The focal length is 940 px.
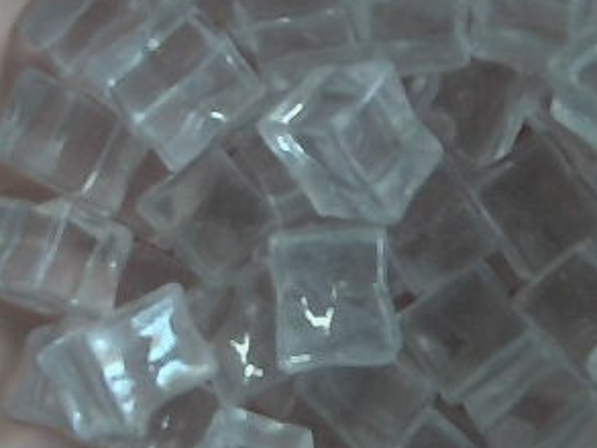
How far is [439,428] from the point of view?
0.175m

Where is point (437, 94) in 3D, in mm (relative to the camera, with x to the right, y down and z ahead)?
(25, -23, 168)

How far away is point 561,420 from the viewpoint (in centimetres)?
16.6

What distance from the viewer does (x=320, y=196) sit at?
17.3cm

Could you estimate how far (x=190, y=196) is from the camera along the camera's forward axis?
0.180 meters

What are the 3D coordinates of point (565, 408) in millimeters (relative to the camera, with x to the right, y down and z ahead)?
(47, 32, 166)

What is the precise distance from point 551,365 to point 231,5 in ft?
0.287

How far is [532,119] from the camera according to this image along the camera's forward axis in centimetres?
16.3

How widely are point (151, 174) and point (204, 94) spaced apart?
0.062 ft

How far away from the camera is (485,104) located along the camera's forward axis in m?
0.166

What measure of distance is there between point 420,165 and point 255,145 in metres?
0.031

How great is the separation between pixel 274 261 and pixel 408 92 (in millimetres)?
40

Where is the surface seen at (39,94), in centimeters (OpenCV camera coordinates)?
(-5.0, -2.5, 18.4)

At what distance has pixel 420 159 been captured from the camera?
17.0cm

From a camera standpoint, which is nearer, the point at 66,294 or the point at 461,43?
the point at 461,43

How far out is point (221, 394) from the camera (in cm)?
18.2

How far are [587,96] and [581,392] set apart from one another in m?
0.051

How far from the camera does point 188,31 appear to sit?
175 millimetres

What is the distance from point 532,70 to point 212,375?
82 mm
